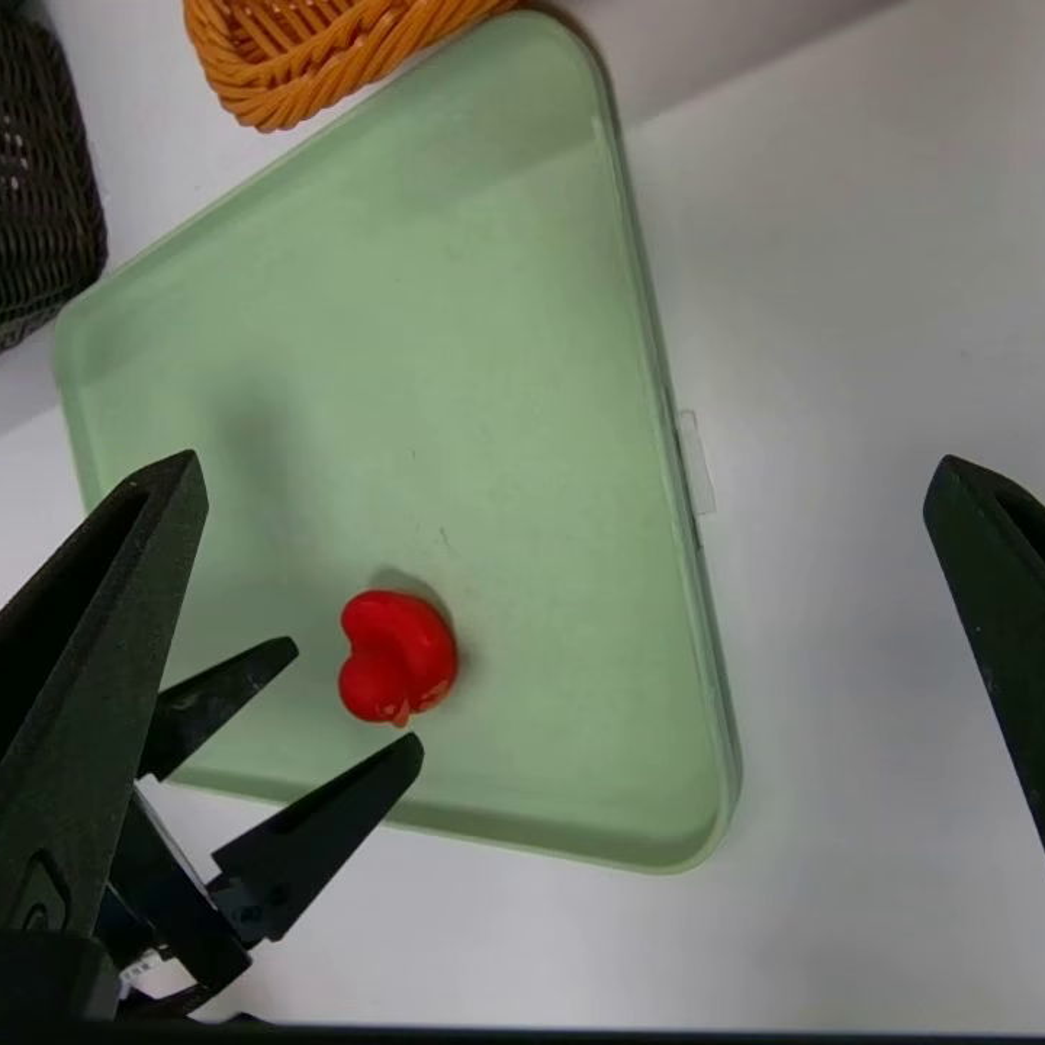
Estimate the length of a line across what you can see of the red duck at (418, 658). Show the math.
True size ≈ 3.9 cm
Edge pixels: (350, 655), (457, 660)
Size in pixels = √((457 − 350)² + (660 − 655)²) = 107 px
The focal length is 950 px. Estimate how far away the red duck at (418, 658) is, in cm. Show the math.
Depth = focal length × true size / size in pixels = 950 × 3.9 / 107 = 34.6 cm
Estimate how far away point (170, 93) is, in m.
0.424
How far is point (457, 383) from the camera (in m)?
0.330
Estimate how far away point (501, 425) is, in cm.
32.1
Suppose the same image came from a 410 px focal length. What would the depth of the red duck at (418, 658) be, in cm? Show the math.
Depth = focal length × true size / size in pixels = 410 × 3.9 / 107 = 14.9 cm
